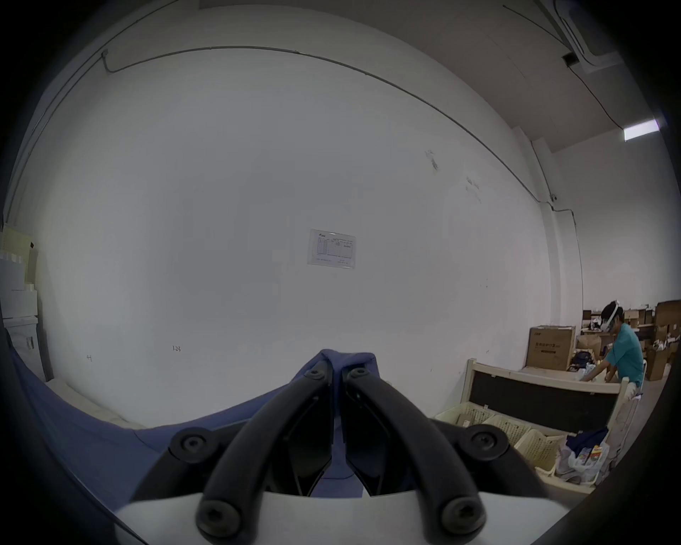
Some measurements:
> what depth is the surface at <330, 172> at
958 mm.
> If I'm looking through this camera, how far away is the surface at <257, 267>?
799 mm.
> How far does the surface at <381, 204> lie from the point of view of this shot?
1052 mm.
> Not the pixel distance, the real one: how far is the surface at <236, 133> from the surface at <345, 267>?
910 mm.
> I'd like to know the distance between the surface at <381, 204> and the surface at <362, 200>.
118 mm.
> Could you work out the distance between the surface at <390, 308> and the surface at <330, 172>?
769 mm.
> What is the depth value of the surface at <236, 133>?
793 mm.
